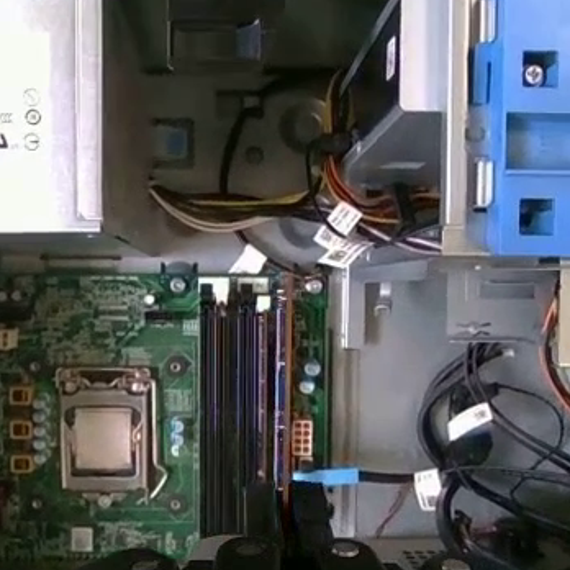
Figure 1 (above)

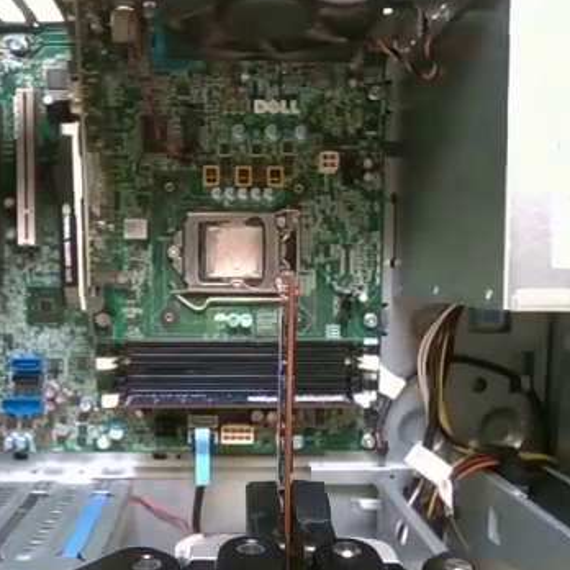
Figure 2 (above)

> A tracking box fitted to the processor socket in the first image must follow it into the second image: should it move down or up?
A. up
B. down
A
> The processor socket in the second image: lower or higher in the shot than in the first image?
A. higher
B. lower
A
